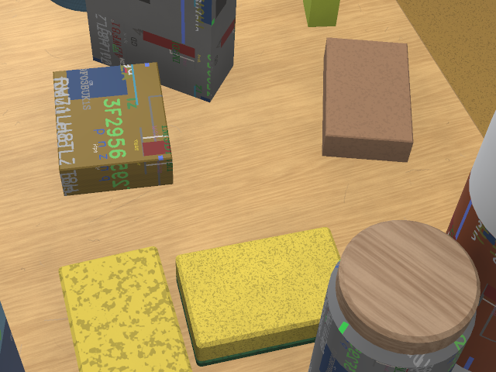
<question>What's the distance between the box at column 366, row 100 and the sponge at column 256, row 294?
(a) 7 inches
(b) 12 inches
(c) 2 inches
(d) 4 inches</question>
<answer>a</answer>
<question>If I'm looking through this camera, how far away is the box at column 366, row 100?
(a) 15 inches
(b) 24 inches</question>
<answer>b</answer>
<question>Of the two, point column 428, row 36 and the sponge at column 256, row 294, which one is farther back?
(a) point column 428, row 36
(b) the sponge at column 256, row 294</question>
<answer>a</answer>
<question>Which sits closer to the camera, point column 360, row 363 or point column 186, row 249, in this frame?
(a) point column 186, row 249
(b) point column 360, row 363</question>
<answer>b</answer>
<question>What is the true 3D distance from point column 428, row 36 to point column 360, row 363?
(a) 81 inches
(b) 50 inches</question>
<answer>b</answer>
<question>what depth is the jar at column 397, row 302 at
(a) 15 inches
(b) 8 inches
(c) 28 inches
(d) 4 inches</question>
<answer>a</answer>
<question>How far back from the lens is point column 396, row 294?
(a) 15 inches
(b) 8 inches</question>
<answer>a</answer>
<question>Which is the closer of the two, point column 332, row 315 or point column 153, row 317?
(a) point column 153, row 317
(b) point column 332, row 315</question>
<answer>b</answer>
